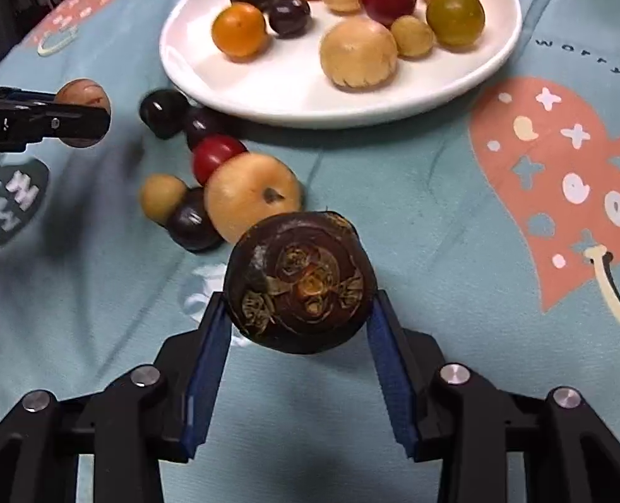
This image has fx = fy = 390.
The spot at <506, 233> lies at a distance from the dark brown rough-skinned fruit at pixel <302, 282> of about 11.2 cm.
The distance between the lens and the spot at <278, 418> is 15.3 cm.
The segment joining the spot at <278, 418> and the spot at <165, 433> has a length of 9.4 cm.
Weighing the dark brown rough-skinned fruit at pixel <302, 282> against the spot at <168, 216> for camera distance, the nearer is the dark brown rough-skinned fruit at pixel <302, 282>.
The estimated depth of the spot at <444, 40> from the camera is 20.6 cm.
